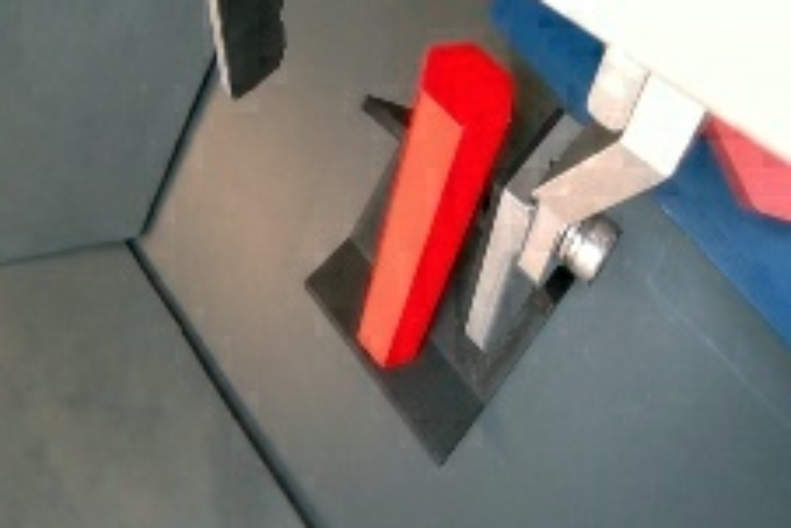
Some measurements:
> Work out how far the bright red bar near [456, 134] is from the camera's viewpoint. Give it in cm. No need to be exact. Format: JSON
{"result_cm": 21}
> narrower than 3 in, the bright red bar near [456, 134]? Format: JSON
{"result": true}
